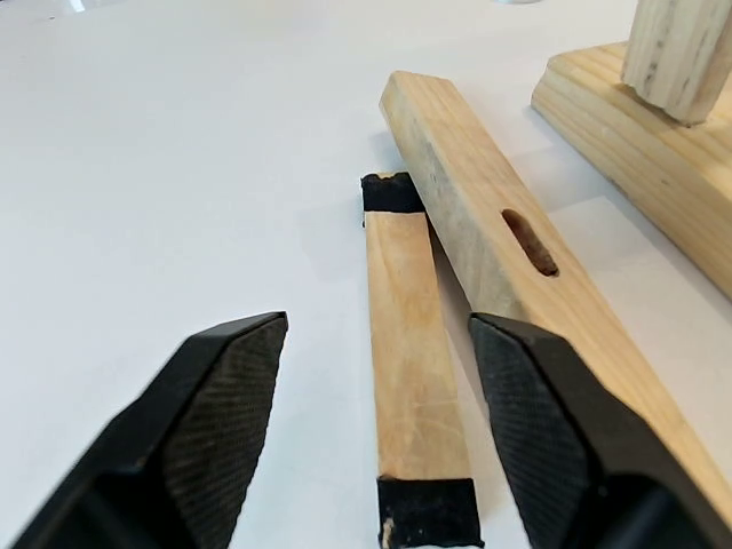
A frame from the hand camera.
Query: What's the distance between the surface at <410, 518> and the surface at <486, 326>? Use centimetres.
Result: about 5.3 cm
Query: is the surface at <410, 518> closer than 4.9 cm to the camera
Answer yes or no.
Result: no
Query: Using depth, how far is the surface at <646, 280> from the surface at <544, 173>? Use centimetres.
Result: about 7.0 cm
